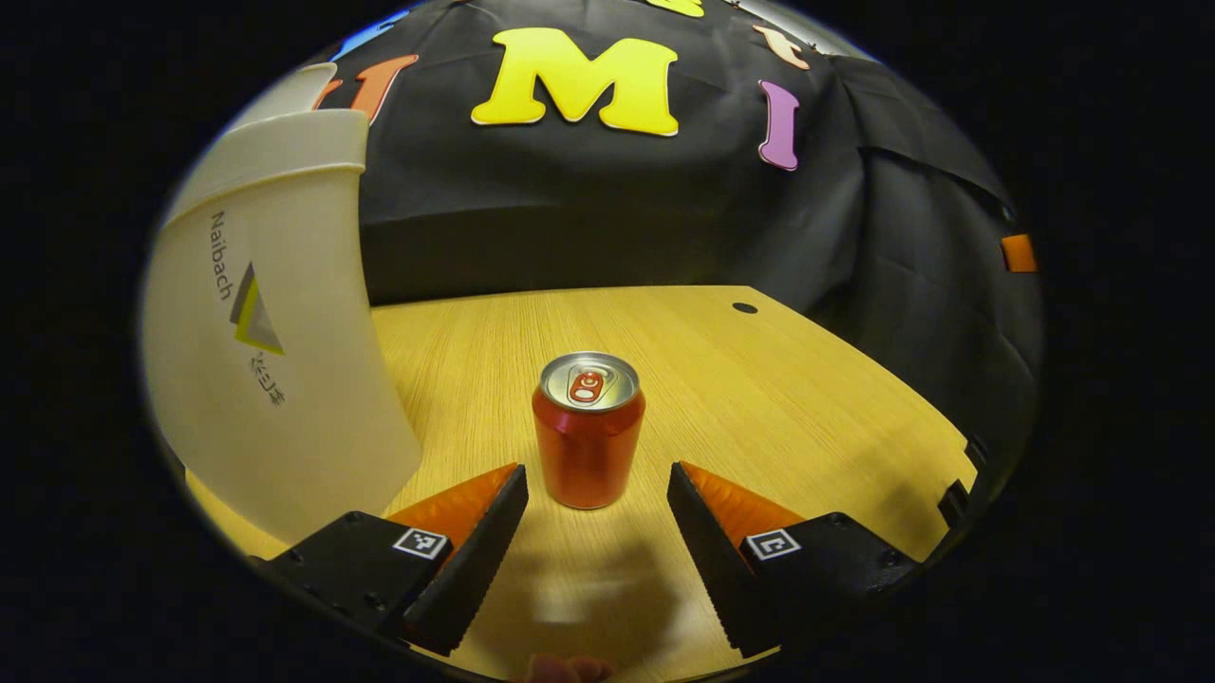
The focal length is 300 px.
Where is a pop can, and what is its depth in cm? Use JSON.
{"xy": [588, 432], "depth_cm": 13.8}
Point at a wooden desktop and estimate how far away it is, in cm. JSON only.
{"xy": [759, 379], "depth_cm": 33.1}
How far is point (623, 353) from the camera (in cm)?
37.1
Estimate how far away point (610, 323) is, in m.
0.441
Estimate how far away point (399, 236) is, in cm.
37.3
